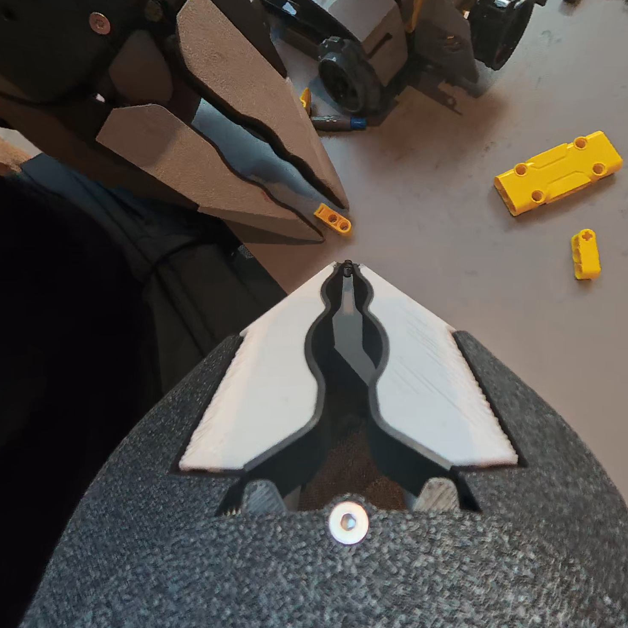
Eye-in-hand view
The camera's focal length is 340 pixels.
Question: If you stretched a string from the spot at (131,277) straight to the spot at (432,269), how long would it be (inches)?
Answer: ~10.3 inches

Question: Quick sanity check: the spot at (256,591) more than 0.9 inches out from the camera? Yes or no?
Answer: Yes

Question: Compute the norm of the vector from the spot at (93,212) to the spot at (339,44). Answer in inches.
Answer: ~11.1 inches

